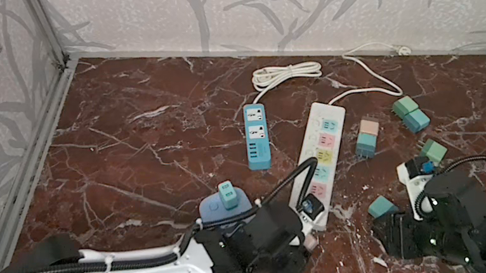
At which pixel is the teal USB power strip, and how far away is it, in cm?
(255, 116), 108.9 cm
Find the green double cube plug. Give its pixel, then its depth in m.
(415, 120), 1.082 m
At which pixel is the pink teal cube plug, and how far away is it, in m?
(366, 144), 1.046 m
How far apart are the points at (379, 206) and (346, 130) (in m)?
0.208
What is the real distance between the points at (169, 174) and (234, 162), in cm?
14.5
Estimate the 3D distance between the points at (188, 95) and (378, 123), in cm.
46.7
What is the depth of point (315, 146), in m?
1.030
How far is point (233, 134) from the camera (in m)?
1.096
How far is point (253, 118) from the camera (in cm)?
109.0
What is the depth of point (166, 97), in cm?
116.5
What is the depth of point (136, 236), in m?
0.933
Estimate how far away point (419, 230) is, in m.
0.694
